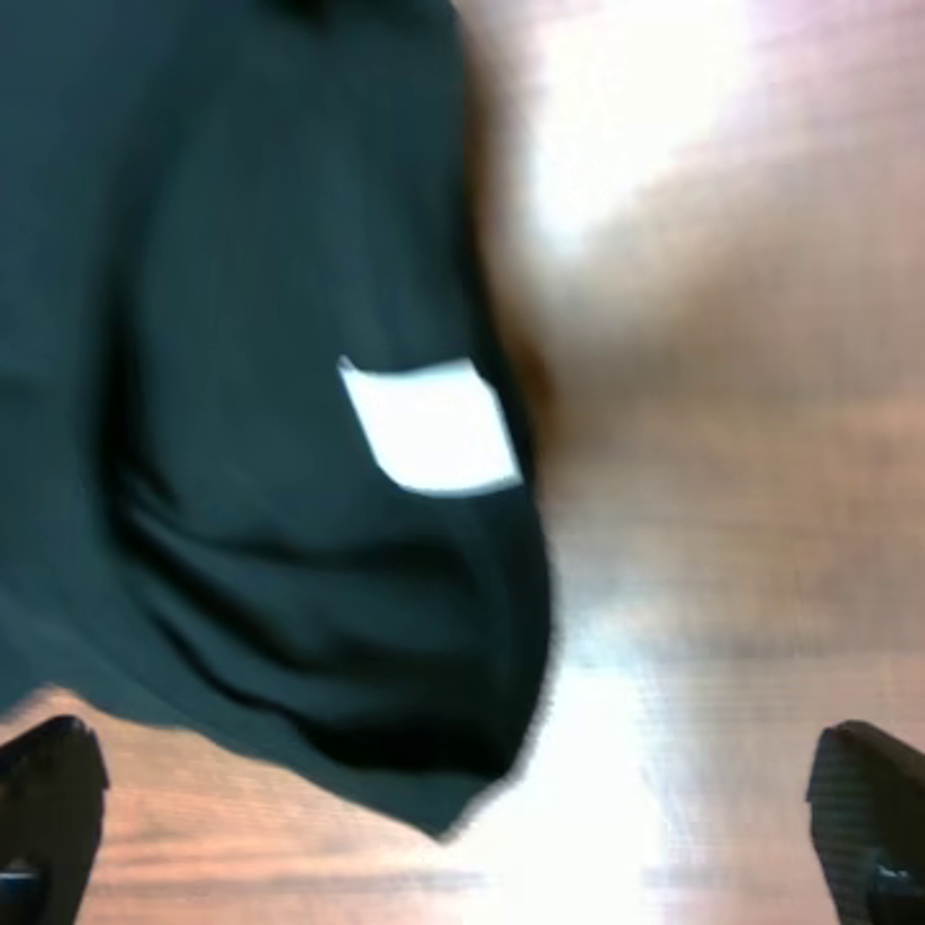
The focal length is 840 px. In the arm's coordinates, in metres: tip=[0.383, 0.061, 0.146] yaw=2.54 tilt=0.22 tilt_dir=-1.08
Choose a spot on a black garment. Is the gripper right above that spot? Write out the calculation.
Black garment: pixel (116, 196)
Spot straight below the gripper: (566, 407)
Gap right in the image ≈ -0.094 m
Gap up in the image ≈ 0.059 m
Image right, in the arm's axes = (cos(yaw), sin(yaw)) = (cos(2.54), sin(2.54)) = (-0.824, 0.566)
Image up, in the arm's axes = (-sin(yaw), cos(yaw)) = (-0.566, -0.824)
Move = gap right · image right + gap up · image up = -0.094 · (-0.824, 0.566) + 0.059 · (-0.566, -0.824) = (0.044, -0.102) m
Goal = tip + move = (0.383, 0.061) + (0.044, -0.102) = (0.427, -0.041) m
Length of the move = √(0.044² + (-0.102)²) = 0.111 m
Lined up (within 0.02 m)? 0.111 ≥ 0.02, so no
